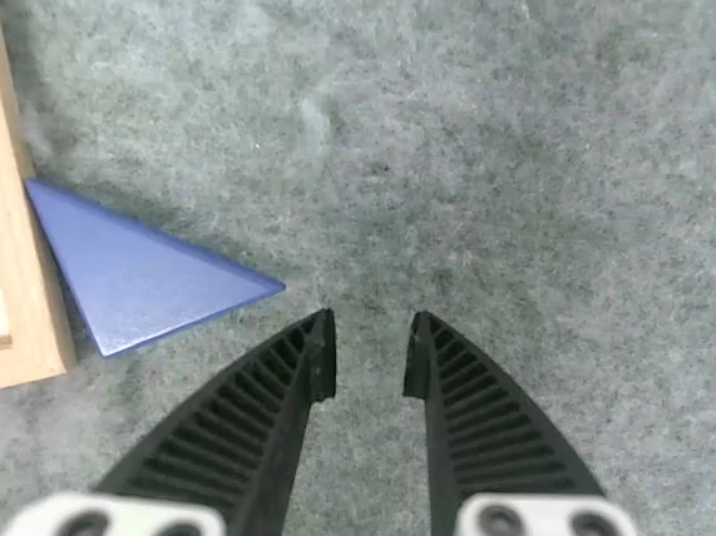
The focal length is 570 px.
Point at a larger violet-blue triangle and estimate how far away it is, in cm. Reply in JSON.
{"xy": [134, 279], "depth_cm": 14.0}
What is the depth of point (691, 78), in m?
0.16
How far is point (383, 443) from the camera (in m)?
0.15
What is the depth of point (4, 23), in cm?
14.7
